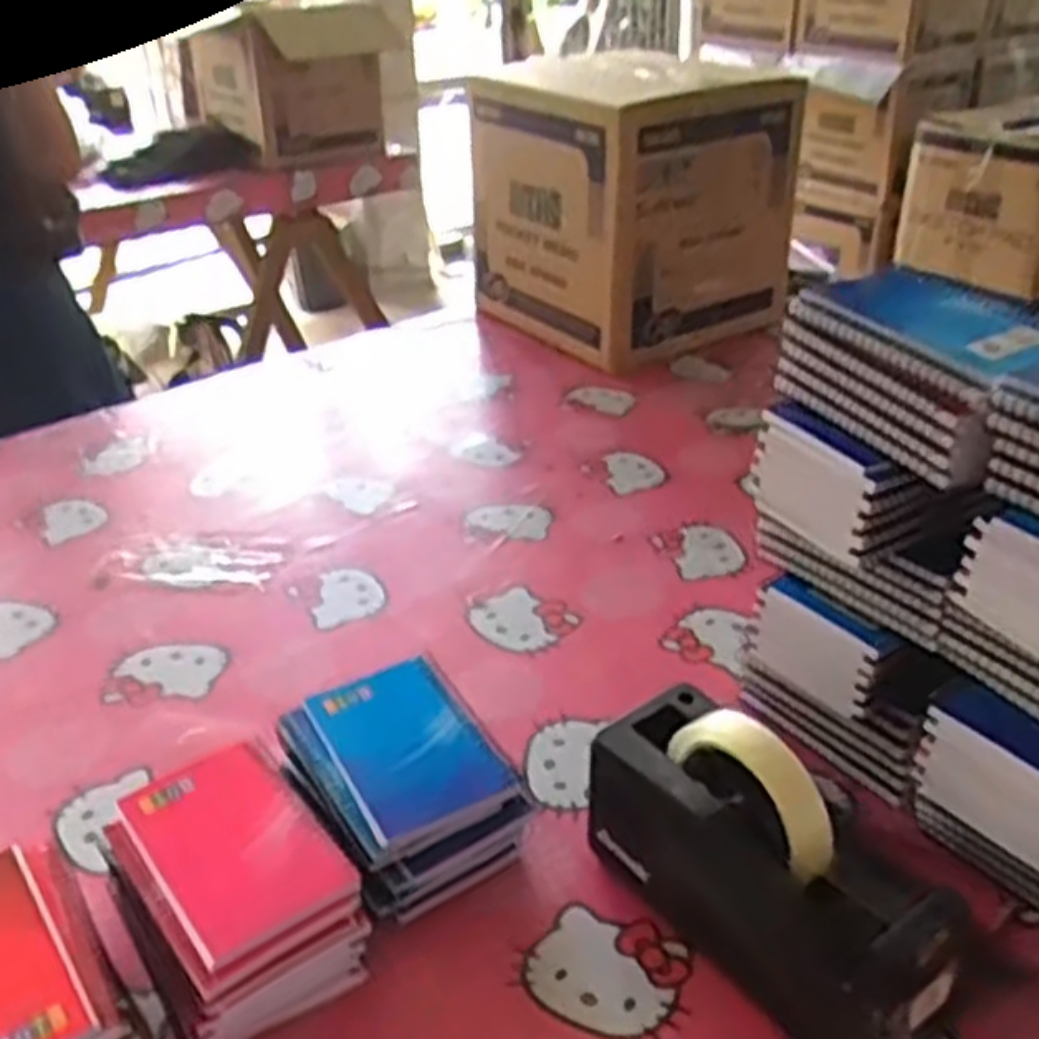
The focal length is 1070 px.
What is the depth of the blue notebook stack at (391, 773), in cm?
64.5
